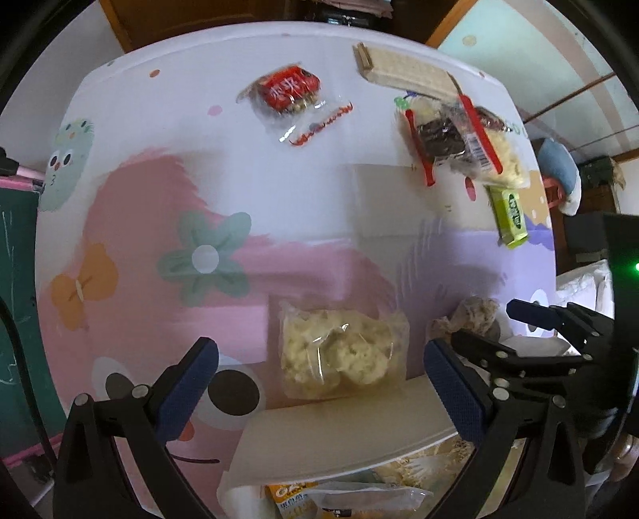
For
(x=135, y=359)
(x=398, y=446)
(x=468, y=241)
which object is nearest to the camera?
(x=398, y=446)

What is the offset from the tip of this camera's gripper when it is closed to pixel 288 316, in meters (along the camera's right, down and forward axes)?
(-0.019, -0.004, 0.033)

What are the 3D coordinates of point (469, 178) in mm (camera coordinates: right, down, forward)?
(153, -93, 200)

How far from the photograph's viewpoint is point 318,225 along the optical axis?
0.175 metres

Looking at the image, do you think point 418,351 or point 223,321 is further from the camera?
point 418,351

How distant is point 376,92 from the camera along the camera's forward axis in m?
0.187

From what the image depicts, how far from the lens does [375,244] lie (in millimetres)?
182

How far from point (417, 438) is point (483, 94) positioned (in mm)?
398

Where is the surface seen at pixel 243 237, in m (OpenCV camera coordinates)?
(-0.053, -0.024, 0.167)

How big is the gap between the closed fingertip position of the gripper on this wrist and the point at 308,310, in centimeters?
4.3

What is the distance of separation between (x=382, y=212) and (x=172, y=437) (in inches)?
7.50

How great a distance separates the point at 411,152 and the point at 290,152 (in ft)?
0.352

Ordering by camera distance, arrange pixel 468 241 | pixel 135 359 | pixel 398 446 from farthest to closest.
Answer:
pixel 468 241, pixel 135 359, pixel 398 446

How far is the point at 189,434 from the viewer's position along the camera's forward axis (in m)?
0.155

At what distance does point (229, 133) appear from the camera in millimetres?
166

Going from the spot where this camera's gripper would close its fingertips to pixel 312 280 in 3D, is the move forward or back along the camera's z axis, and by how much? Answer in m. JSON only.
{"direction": "forward", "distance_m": 0.043}

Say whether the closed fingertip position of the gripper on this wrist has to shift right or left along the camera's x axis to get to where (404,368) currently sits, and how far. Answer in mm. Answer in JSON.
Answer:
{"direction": "right", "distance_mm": 62}

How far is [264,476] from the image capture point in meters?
0.084

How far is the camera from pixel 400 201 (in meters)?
0.186

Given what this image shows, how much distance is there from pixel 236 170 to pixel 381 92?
0.160m

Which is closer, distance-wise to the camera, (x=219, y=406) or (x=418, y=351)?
(x=219, y=406)

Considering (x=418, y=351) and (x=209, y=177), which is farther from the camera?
(x=418, y=351)

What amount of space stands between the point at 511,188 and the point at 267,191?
0.821 ft

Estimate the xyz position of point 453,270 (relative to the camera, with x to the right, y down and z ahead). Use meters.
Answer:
(0.119, 0.000, 0.193)

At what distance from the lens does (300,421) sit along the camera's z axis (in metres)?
0.140

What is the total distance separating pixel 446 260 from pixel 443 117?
13.0cm

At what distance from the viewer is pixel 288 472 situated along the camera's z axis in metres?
0.087
